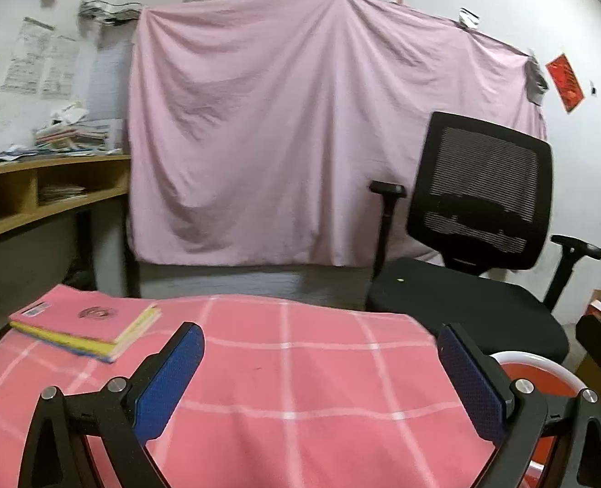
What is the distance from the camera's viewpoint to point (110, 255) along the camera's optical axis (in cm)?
108.9

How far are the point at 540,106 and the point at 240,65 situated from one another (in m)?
1.443

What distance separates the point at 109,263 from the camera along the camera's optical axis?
1100 millimetres

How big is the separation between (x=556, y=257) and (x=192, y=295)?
2017 mm

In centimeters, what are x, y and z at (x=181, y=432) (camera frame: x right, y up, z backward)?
(-10.1, -15.4, -17.7)

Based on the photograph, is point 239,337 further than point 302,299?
No

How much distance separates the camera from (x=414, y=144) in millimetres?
981

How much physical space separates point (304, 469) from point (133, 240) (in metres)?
1.071

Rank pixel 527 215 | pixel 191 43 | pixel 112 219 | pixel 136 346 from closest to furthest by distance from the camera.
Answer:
pixel 136 346, pixel 527 215, pixel 191 43, pixel 112 219

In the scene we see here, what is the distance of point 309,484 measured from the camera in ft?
0.481

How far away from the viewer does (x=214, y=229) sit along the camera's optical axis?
41.14 inches

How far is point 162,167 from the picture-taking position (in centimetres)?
94.4

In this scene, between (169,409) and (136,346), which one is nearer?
(169,409)

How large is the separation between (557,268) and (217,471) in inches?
33.19

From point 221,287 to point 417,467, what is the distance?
3.546 feet

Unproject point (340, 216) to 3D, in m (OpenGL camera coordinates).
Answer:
(0.146, 0.099, -1.007)

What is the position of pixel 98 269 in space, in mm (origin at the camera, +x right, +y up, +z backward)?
(-991, -122, -1107)

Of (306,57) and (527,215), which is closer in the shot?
(527,215)

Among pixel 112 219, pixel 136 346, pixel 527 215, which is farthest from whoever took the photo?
pixel 112 219

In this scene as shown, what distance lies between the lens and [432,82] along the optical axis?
0.920 metres

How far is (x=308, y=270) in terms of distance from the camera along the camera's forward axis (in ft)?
3.705

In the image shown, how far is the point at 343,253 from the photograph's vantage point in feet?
3.393

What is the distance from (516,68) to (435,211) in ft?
3.318
